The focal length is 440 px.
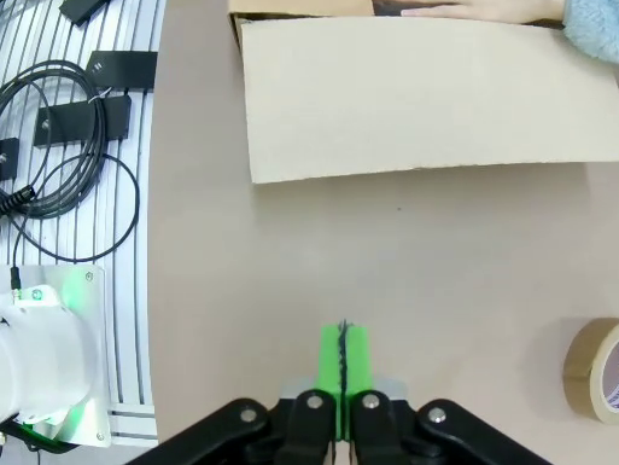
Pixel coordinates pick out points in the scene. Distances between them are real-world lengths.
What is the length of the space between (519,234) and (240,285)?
27.3 centimetres

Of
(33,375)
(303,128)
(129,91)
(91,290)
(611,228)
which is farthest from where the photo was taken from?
(129,91)

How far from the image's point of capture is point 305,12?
0.305 metres

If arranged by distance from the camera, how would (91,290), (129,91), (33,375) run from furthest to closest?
(129,91) → (91,290) → (33,375)

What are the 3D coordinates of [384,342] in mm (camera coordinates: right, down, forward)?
(67, 98, 373)

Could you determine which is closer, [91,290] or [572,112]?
[572,112]

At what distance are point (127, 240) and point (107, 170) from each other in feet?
0.330

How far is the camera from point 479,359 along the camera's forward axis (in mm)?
373

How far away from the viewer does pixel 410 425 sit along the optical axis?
0.323 ft

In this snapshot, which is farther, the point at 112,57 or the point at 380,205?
the point at 112,57

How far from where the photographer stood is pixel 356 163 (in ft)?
0.963

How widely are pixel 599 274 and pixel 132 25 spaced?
70.9cm

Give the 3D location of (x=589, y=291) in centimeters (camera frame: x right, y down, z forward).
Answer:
(29.6, 6.3, 38.7)

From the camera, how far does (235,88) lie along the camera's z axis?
402mm

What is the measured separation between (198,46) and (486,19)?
0.281 meters

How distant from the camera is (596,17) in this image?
273 millimetres

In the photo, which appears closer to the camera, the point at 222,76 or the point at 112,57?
the point at 222,76

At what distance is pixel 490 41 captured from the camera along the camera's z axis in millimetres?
310

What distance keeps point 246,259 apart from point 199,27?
0.250 meters

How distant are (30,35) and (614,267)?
2.955 feet

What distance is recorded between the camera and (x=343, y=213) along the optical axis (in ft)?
1.273

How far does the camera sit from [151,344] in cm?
36.5

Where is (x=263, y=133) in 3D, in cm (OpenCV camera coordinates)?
(-3.2, -6.9, 29.6)
